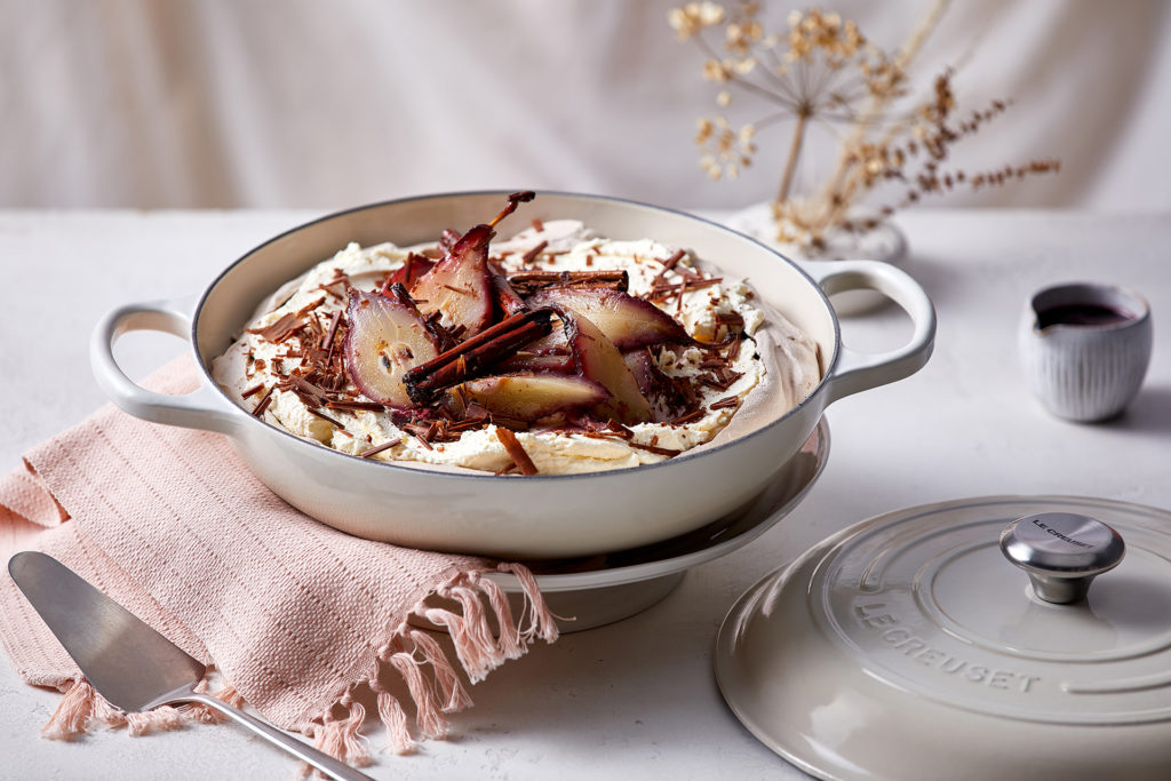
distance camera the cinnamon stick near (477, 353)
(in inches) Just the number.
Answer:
29.8
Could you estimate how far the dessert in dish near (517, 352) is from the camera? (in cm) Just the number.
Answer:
76.7
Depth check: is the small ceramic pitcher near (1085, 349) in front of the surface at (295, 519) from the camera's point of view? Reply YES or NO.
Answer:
NO
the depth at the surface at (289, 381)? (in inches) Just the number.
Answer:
30.5
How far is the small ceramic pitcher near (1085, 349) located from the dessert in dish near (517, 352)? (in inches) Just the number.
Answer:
13.0
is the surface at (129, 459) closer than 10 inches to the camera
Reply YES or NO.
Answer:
NO
